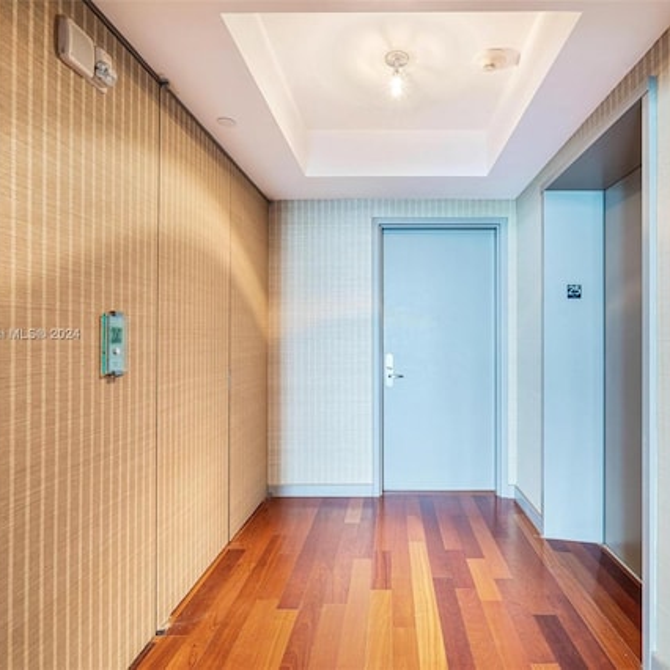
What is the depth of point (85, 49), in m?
1.39
